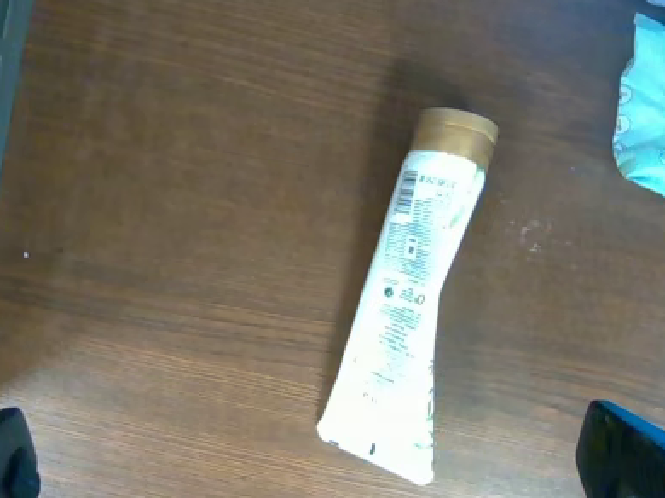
[INFO] remaining stroke from the jaw tips to the white tan-capped plastic tube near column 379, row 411: 18 cm
[INFO] the white tan-capped plastic tube L/R of the gripper: right
